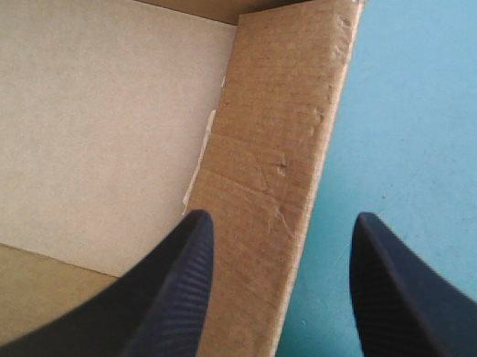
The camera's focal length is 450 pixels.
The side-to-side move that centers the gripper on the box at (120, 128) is ten centimetres to the left.
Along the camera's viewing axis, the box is twenty-nine centimetres out.
